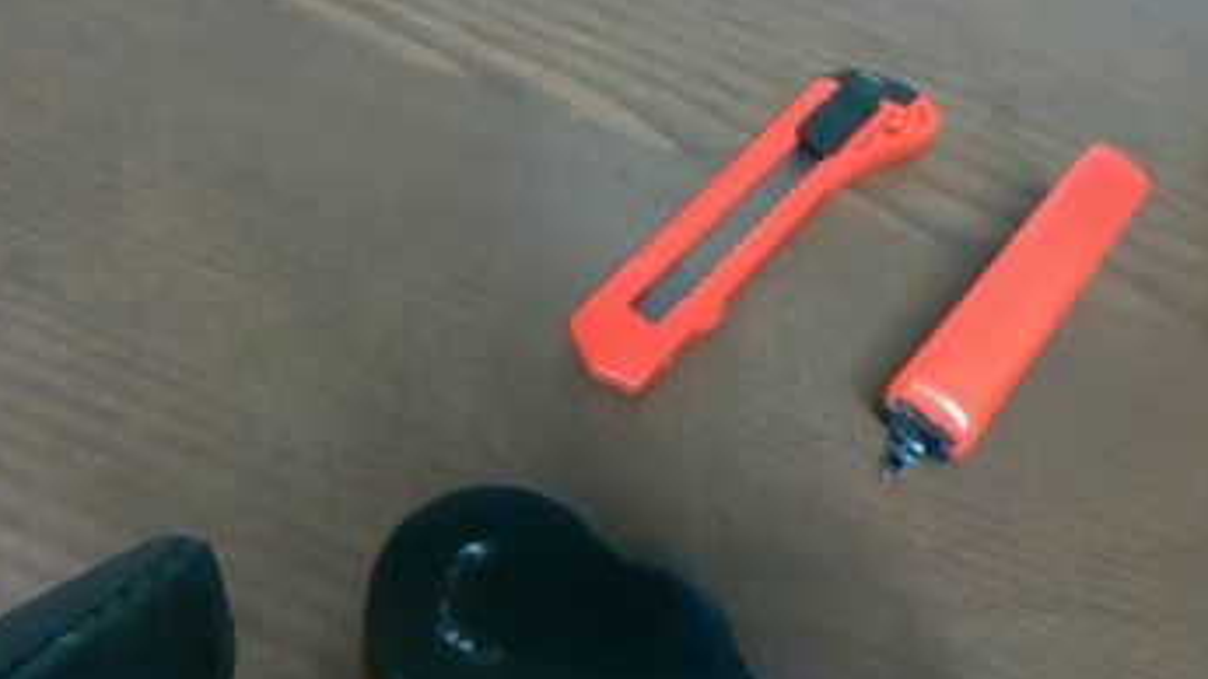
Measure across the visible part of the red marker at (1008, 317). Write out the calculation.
True size ≈ 2.1 cm
Opposite edges: (971, 287), (1041, 345)
Size in the image = √((1041 - 971)² + (345 - 287)²) = 91 px
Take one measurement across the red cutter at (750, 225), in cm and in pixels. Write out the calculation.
True size ≈ 2.6 cm
Opposite edges: (711, 179), (773, 251)
Size in the image = √((773 - 711)² + (251 - 179)²) = 95 px
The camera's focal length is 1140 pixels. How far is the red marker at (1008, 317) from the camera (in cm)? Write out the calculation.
Depth = focal length · true size / size in the image = 1140 · 2.1 / 91 = 26.3 cm
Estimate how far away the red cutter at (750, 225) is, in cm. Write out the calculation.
Depth = focal length · true size / size in the image = 1140 · 2.6 / 95 = 31.2 cm
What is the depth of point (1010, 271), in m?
0.274
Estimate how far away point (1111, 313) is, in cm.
32.5
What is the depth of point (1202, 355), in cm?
32.4
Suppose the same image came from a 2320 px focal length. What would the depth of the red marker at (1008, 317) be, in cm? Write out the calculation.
Depth = focal length · true size / size in the image = 2320 · 2.1 / 91 = 53.5 cm
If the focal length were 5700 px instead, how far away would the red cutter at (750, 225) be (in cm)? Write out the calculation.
Depth = focal length · true size / size in the image = 5700 · 2.6 / 95 = 156.0 cm
